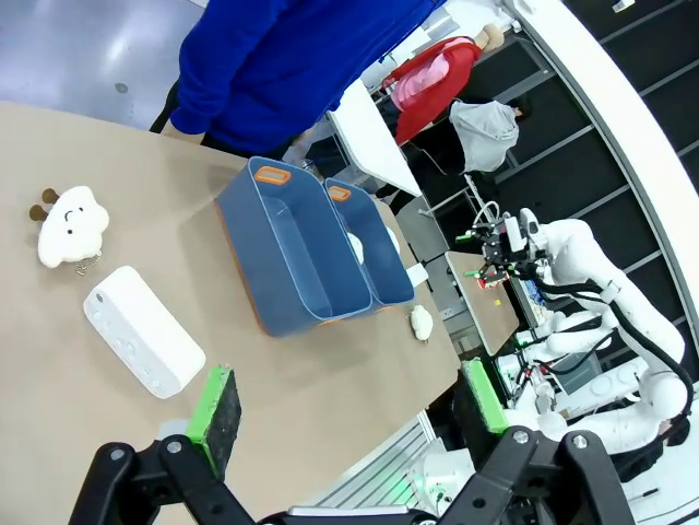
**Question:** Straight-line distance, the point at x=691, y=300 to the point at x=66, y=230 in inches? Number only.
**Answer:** 201.3

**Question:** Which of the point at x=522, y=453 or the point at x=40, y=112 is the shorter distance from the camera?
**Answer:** point at x=522, y=453

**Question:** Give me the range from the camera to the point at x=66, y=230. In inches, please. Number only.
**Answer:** 13.3

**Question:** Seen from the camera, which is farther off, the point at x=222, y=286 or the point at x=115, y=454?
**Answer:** point at x=222, y=286

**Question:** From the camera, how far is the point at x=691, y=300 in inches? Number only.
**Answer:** 128.5

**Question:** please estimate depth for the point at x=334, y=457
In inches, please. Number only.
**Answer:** 22.0

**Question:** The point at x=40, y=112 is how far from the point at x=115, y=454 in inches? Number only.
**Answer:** 20.9

